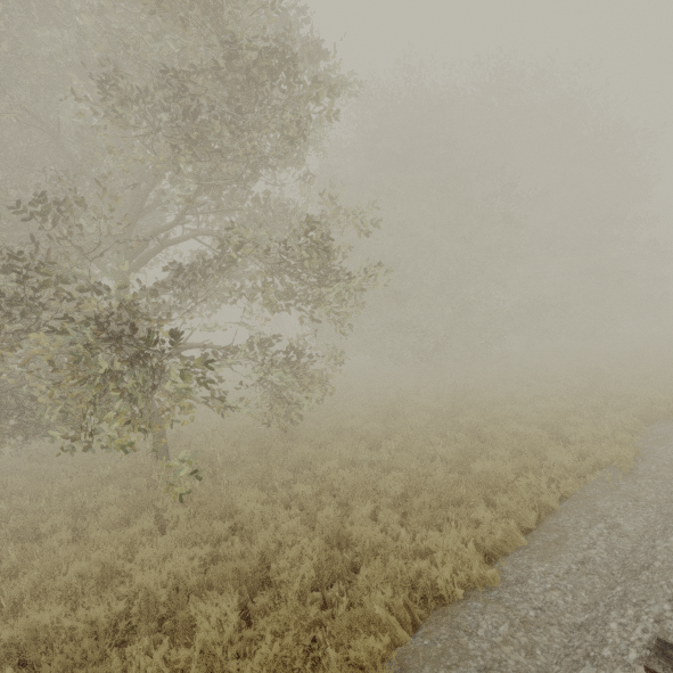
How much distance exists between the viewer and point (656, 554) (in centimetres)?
415

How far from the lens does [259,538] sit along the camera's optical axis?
5.60m

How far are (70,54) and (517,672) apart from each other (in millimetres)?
13432

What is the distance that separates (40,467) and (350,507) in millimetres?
9345

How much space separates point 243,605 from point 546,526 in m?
4.40

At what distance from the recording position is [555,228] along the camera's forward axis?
2183 centimetres

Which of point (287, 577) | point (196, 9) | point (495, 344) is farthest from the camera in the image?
point (495, 344)

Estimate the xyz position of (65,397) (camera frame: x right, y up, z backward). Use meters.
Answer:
(-5.24, -1.20, -7.03)

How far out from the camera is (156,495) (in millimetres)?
7771

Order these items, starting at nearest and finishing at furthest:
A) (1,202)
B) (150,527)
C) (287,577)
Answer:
(287,577) → (150,527) → (1,202)

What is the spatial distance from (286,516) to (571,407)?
898cm

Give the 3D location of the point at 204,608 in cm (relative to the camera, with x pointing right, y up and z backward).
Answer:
(-151, -311, -408)

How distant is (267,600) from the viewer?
4.30m

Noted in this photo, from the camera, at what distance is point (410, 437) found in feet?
32.9

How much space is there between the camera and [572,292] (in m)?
24.1

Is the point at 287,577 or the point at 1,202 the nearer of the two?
the point at 287,577

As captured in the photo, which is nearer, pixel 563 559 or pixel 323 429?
pixel 563 559

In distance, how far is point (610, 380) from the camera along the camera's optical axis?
42.8 feet

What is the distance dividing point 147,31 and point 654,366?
19.8 metres

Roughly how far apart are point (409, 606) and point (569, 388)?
11.3 metres

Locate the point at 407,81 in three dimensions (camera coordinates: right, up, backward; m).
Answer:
(3.68, 13.23, -19.31)

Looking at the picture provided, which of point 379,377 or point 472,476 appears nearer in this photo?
point 472,476

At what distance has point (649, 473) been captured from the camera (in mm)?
6241
